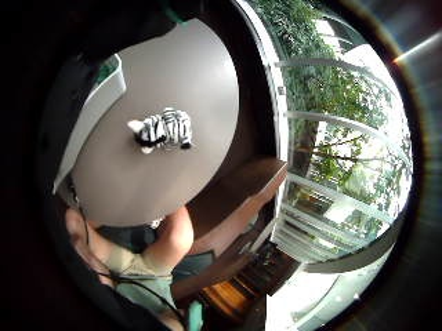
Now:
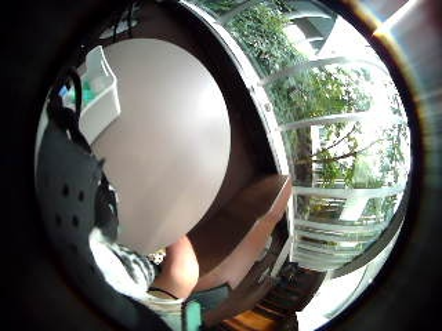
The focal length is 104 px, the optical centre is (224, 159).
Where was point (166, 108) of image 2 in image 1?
[175, 85]
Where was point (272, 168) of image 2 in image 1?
[272, 150]
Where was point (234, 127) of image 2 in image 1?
[242, 106]
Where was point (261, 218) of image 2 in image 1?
[252, 197]
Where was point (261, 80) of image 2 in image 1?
[280, 61]
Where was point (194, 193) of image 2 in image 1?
[196, 171]
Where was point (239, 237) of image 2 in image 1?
[230, 211]
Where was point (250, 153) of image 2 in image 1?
[254, 132]
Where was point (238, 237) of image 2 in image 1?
[228, 210]
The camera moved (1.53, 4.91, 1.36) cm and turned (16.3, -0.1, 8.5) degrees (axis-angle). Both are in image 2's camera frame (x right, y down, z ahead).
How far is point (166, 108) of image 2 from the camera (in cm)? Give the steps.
In image 1: (175, 85)
Lens distortion: too large to triangulate
Depth by eye ≈ 30.1 cm
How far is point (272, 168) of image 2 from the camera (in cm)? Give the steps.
In image 1: (272, 150)
Lens distortion: small
Corrected for the turn = (272, 150) rotated by (-16.3, 0.1, -8.5) degrees = (273, 173)
Disparity in y = 173 - 168 = 5 px, too small to triangulate
Depth by eye ≈ 126.4 cm
